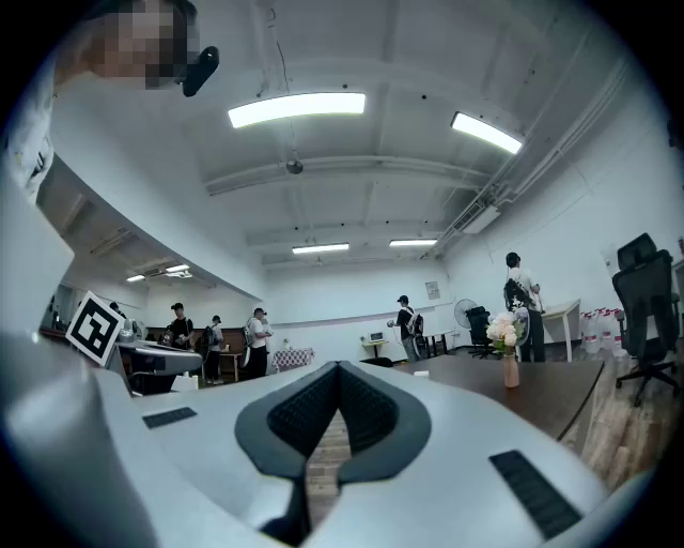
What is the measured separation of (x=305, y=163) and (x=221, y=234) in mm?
1923

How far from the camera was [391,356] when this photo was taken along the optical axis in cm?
390.3

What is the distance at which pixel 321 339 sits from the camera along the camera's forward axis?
13.305ft

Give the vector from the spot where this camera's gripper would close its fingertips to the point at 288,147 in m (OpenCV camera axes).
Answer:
(-0.725, -1.870, 1.683)

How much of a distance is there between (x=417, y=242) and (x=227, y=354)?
5.462 metres

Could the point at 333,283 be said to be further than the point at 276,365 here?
Yes

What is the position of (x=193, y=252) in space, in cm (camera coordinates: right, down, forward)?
(-217.5, -41.0, 187.6)

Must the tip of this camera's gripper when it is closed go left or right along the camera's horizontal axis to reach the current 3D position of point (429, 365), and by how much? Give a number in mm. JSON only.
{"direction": "right", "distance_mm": 670}

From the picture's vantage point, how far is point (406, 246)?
435.2 centimetres

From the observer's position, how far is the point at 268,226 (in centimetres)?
324.0

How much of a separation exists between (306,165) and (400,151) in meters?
1.455

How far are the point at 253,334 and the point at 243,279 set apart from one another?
3.910 ft

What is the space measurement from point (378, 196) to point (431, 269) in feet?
9.825

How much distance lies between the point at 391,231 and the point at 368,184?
4.787 ft

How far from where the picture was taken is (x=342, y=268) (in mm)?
4565

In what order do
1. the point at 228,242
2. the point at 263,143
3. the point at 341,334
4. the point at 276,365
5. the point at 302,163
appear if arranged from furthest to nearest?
1. the point at 341,334
2. the point at 276,365
3. the point at 228,242
4. the point at 302,163
5. the point at 263,143

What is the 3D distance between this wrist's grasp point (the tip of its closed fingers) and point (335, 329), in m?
4.229

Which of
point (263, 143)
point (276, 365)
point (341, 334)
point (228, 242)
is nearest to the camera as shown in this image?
point (263, 143)

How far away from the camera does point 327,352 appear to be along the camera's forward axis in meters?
3.966

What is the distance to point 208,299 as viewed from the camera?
4116 millimetres

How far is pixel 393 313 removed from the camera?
4259 mm

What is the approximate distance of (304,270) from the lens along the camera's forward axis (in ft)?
14.852

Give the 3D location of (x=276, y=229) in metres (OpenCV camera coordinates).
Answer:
(-1.467, -1.129, 3.401)

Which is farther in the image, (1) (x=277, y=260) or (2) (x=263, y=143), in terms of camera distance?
(1) (x=277, y=260)

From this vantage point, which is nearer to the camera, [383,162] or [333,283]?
[383,162]

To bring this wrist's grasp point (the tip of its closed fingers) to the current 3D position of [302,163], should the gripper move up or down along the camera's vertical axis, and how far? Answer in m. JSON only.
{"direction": "up", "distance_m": 1.746}

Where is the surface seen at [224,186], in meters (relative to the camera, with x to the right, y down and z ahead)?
(-1.886, -1.507, 2.069)
